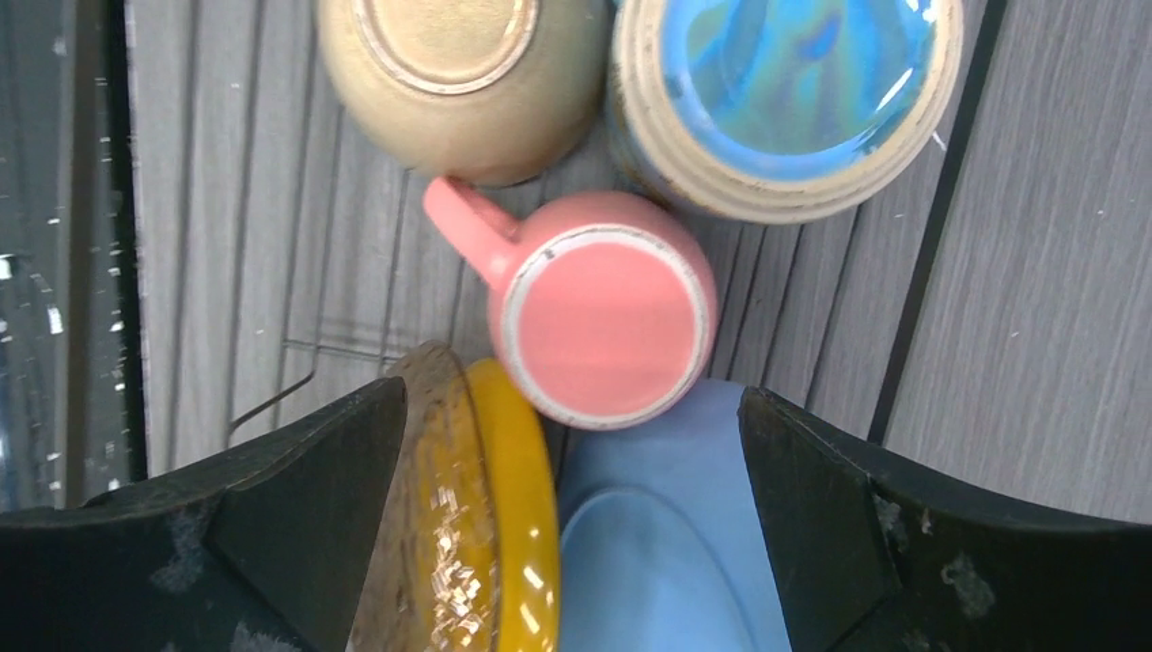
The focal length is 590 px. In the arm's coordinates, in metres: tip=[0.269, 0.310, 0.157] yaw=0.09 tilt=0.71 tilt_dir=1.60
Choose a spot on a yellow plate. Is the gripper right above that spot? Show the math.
Yellow plate: pixel (477, 531)
Spot straight below the gripper: (565, 378)
Offset right in the image ≈ -0.028 m
Offset up in the image ≈ -0.054 m
Image right, in the arm's axes = (cos(yaw), sin(yaw)) = (cos(0.09), sin(0.09)) = (0.996, 0.090)
Image up, in the arm's axes = (-sin(yaw), cos(yaw)) = (-0.090, 0.996)
Move = offset right × image right + offset up × image up = -0.028 × (0.996, 0.090) + (-0.054) × (-0.090, 0.996) = (-0.023, -0.056) m
Goal = tip + move = (0.269, 0.310) + (-0.023, -0.056) = (0.246, 0.254) m
Distance to move = √((-0.023)² + (-0.056)²) = 0.061 m
Lined up (within 0.02 m)? 0.061 ≥ 0.02, so no
